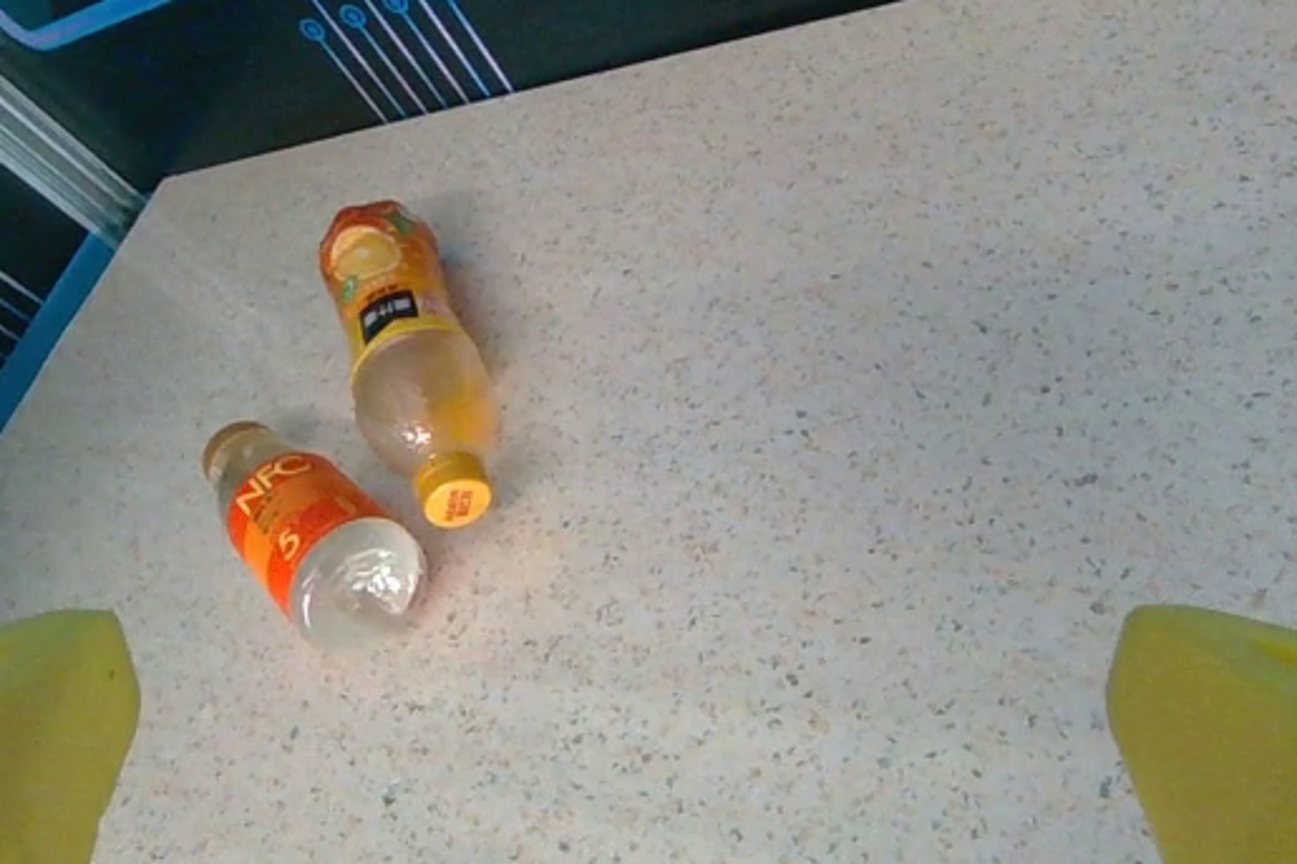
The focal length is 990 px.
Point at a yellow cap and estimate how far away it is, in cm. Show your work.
Position in the image: (452, 484)
Edge pixels: (443, 453), (463, 523)
Size in pixels = √((463 - 443)² + (523 - 453)²) = 73 px
Actual size ≈ 3.1 cm
Depth = focal length · actual size / size in pixels = 990 · 3.1 / 73 = 42.0 cm
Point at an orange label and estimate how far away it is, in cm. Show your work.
Position in the image: (293, 497)
Edge pixels: (246, 562), (341, 472)
Size in pixels = √((341 - 246)² + (562 - 472)²) = 131 px
Actual size ≈ 5.4 cm
Depth = focal length · actual size / size in pixels = 990 · 5.4 / 131 = 40.8 cm
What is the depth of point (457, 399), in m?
0.43
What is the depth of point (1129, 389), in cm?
34.2
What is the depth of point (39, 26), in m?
0.72
